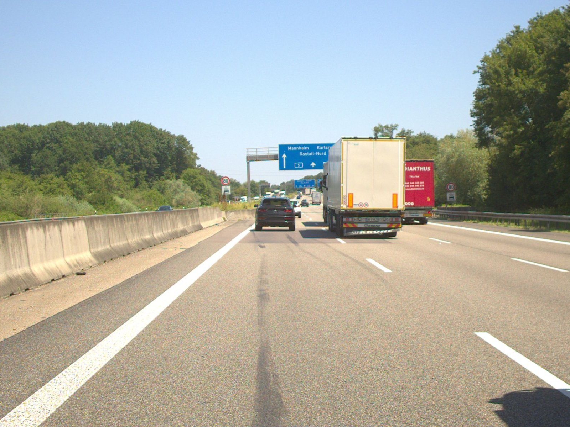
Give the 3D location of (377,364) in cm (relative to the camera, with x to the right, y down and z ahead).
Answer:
(86, 139, 1133)

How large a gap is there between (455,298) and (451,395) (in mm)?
9398

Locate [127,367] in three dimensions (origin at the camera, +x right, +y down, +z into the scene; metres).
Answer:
(-1.43, 1.39, 11.10)

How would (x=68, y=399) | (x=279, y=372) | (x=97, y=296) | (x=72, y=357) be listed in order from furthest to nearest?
(x=97, y=296) → (x=72, y=357) → (x=279, y=372) → (x=68, y=399)

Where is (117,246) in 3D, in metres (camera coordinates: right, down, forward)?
(-4.35, 0.85, 31.62)

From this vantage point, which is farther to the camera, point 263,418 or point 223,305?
point 223,305

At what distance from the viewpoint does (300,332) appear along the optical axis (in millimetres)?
14071

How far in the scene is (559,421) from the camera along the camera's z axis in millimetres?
8425

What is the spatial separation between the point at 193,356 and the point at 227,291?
8214 millimetres

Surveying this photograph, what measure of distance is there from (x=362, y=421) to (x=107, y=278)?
15628 millimetres

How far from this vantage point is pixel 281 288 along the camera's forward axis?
69.5ft

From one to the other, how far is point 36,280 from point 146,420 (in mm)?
13133

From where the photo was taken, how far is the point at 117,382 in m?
10.3

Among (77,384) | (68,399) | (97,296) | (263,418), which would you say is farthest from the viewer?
(97,296)

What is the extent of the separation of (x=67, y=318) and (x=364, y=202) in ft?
106

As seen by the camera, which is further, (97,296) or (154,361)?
(97,296)

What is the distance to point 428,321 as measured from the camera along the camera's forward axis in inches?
605

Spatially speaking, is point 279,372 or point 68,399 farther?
point 279,372

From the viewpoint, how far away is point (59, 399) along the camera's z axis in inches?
366

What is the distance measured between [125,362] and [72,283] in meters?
11.6

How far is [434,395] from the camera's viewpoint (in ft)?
31.4

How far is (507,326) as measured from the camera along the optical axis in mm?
14751

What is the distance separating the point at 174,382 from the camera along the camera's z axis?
33.5ft
